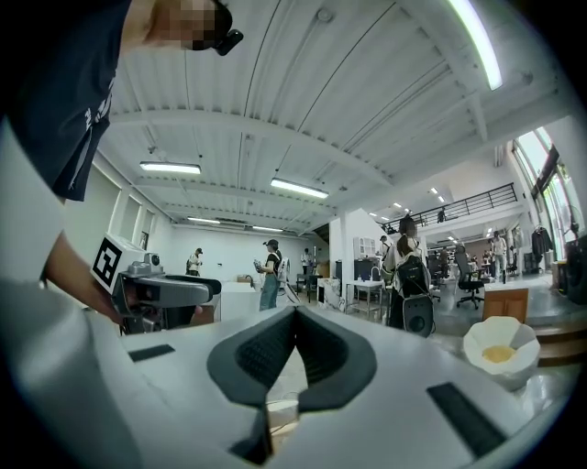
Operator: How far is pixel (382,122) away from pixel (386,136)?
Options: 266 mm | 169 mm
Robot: 266 mm
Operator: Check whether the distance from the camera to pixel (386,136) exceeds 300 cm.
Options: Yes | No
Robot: No
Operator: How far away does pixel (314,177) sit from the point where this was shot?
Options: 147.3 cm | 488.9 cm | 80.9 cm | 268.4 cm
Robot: 268.4 cm
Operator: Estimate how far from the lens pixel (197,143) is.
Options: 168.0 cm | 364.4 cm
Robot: 168.0 cm
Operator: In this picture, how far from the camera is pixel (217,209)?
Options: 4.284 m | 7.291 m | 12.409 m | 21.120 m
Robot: 4.284 m
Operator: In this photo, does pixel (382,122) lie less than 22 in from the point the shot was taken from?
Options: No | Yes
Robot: No
